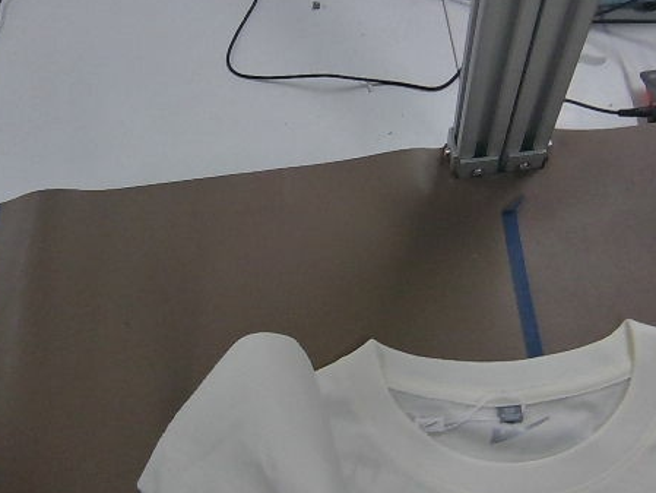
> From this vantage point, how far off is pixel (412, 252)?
Around 479mm
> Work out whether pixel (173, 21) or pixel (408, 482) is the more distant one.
Pixel (173, 21)
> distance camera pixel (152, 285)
Around 489mm
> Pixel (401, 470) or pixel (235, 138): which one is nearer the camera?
Pixel (401, 470)
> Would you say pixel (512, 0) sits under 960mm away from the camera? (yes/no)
Yes
